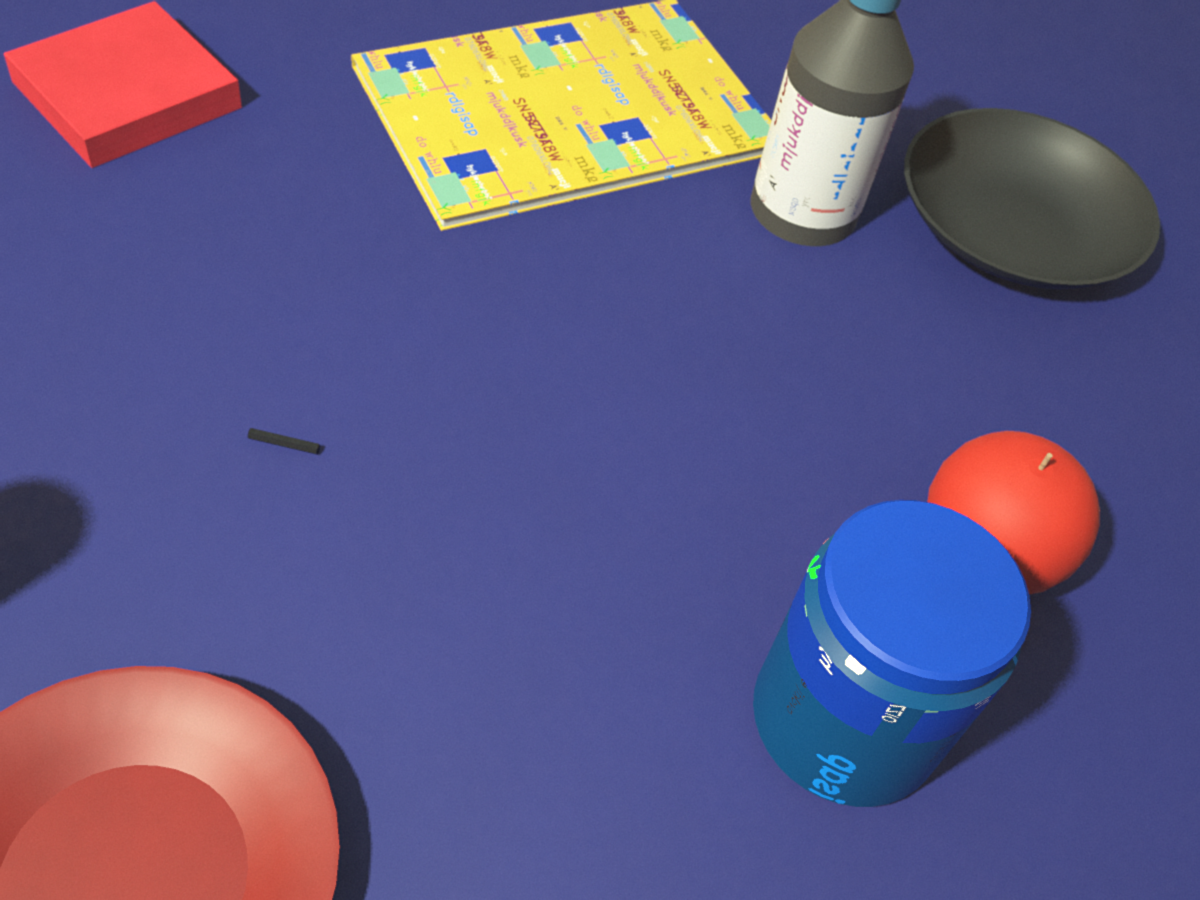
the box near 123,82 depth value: 76.1 cm
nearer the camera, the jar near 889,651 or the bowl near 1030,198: The jar
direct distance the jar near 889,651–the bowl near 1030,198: 46.3 cm
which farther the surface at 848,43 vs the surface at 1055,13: The surface at 1055,13
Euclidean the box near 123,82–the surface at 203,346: 20.2 cm
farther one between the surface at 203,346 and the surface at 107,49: The surface at 107,49
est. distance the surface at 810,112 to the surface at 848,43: 4.3 cm
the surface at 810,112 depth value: 70.8 cm
